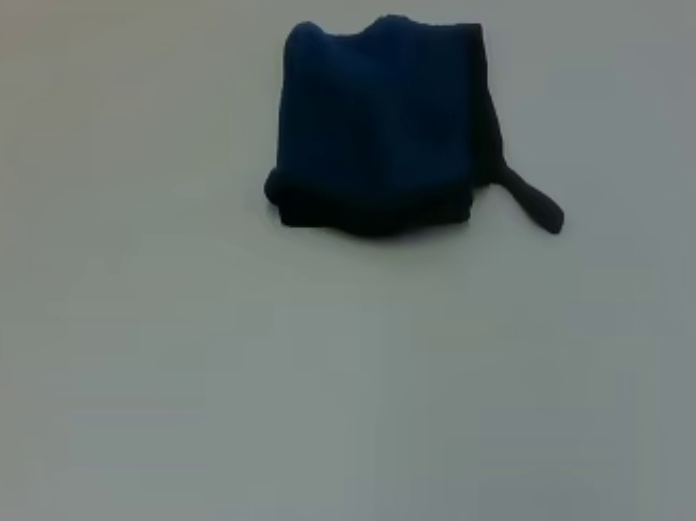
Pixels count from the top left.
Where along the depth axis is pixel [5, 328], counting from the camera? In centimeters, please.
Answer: The depth is 55.8 centimeters.
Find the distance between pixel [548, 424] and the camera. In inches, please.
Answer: It's roughly 20.9 inches from the lens.
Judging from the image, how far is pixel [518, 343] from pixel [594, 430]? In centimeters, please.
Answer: Approximately 5.1 centimeters.
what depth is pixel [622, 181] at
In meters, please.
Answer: Roughly 0.608 meters.
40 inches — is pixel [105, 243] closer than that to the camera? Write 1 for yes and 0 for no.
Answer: 1
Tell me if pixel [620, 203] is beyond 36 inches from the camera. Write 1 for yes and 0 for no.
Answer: 0
